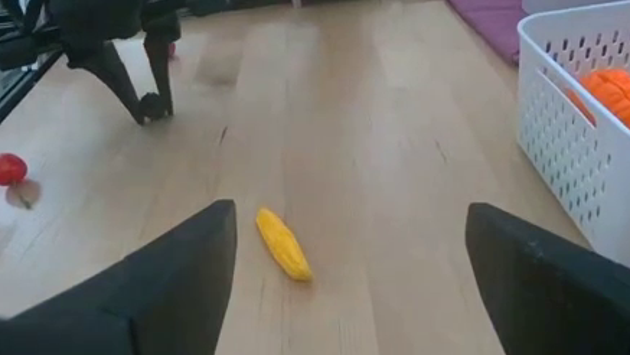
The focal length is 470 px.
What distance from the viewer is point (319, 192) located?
32.0 cm

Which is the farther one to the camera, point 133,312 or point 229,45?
point 229,45

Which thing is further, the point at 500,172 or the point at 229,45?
the point at 229,45

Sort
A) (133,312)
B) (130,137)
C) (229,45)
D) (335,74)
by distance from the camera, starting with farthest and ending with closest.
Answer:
(229,45)
(335,74)
(130,137)
(133,312)

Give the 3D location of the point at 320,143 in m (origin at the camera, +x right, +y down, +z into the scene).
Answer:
(0.004, -0.027, 0.361)

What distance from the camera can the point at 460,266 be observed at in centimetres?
26.6

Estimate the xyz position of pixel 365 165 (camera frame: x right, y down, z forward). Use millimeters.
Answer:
(36, -9, 335)

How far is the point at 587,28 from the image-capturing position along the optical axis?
294mm

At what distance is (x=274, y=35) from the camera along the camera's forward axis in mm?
527

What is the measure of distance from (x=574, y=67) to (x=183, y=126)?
0.305 meters

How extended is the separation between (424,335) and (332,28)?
0.382 meters

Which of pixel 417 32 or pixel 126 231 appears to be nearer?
pixel 126 231

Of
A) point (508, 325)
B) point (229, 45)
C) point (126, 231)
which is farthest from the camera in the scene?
point (229, 45)

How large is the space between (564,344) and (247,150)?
30.8 centimetres

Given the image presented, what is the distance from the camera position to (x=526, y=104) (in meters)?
0.297

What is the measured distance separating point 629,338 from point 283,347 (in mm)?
198

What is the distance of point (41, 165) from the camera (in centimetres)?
38.3

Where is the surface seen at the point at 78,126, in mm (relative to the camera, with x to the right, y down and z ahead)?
(-217, -47, 425)

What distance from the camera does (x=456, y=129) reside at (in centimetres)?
35.4

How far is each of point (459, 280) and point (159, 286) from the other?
22.2 cm

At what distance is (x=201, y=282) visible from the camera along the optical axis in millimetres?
79

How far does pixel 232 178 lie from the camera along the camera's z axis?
1.124 feet

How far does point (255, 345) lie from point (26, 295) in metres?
0.151
